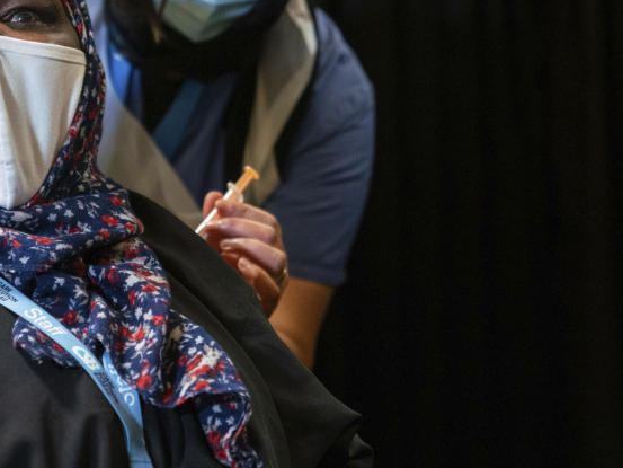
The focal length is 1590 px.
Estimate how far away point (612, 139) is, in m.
2.037
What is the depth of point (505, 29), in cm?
206.1
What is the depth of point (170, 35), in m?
1.645
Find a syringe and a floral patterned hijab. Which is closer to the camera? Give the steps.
Syringe: pixel (231, 194), depth ≈ 144.3 cm
Floral patterned hijab: pixel (16, 240), depth ≈ 117.6 cm
Compare the depths: 117.6 < 144.3
Answer: floral patterned hijab
